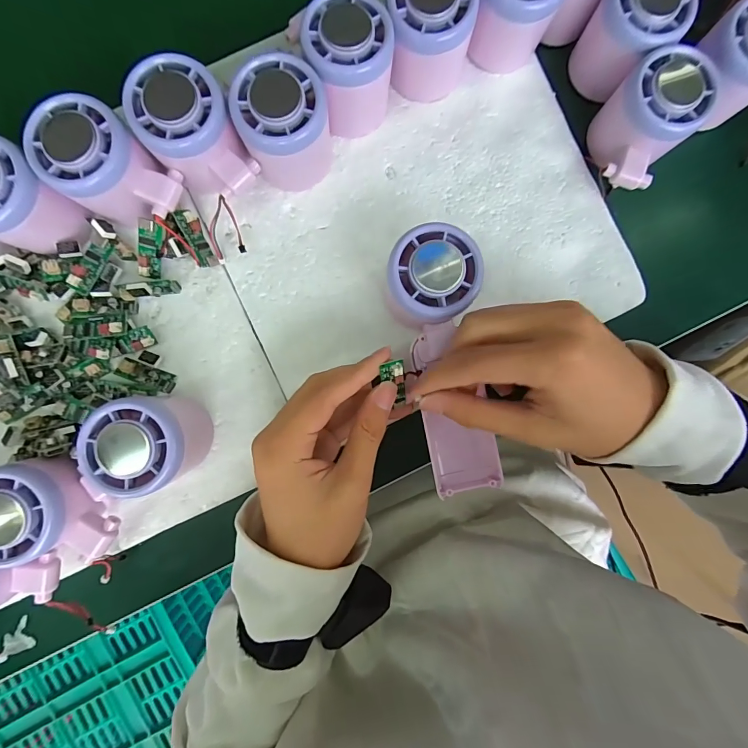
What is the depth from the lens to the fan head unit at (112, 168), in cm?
23.2
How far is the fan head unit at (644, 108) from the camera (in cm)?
25.5
